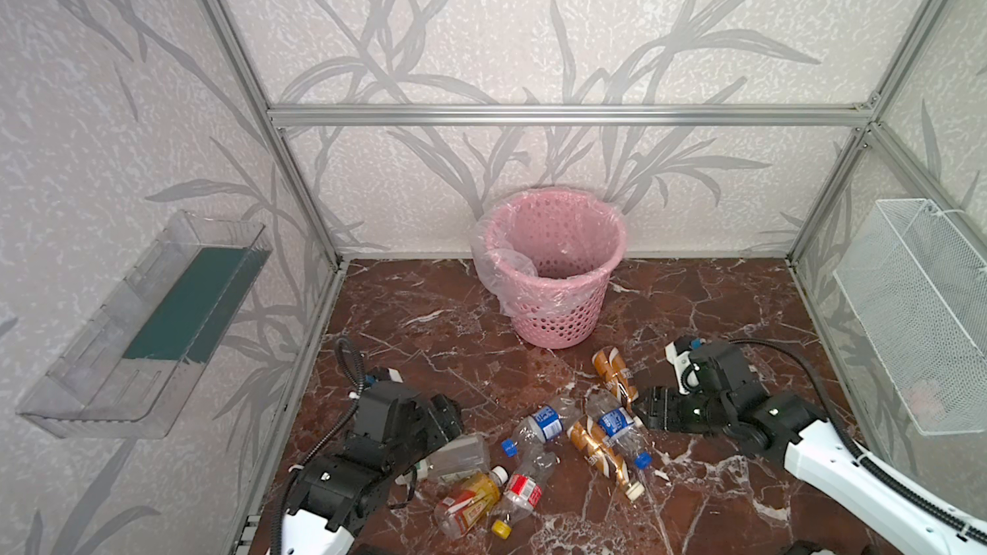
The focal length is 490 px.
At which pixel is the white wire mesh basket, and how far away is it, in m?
(935, 347), 0.817 m
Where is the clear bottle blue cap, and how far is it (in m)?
(545, 424), 0.891 m
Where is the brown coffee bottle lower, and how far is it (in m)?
(583, 433), 0.873 m
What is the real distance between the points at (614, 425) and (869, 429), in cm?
54.4
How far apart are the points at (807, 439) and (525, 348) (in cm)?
62.6
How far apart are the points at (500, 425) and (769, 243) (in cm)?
85.0
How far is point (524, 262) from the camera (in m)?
0.889
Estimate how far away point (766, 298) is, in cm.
116.1
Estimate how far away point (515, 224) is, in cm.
99.6
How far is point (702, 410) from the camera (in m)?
0.678
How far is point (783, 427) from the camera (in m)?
0.555
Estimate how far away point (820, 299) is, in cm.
120.6
